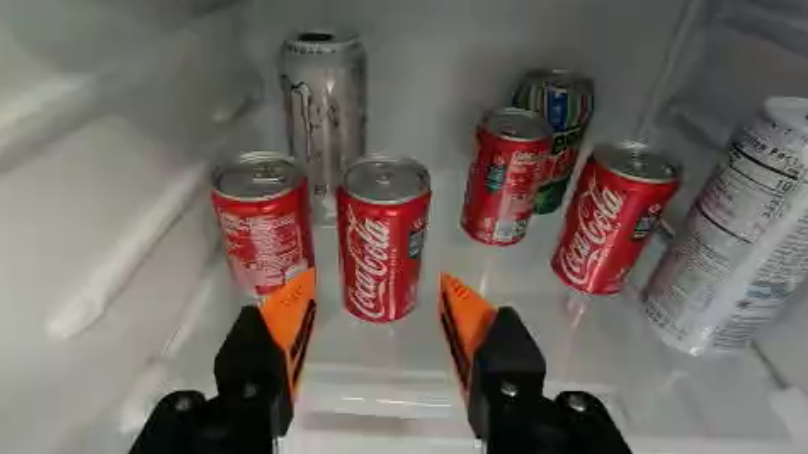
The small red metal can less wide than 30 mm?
No.
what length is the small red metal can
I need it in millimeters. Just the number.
109
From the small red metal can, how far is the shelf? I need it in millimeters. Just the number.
77
